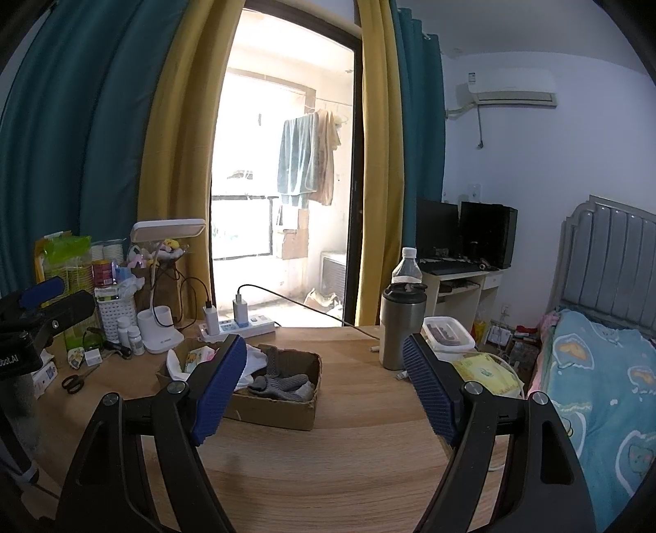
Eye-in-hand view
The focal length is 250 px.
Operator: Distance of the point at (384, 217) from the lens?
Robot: 107.9 centimetres
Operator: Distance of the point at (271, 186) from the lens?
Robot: 202.1 centimetres
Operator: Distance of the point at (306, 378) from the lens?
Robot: 35.0 centimetres
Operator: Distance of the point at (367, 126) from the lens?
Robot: 100.8 centimetres
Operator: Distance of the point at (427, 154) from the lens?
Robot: 147.7 centimetres
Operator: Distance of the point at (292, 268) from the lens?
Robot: 245.6 centimetres
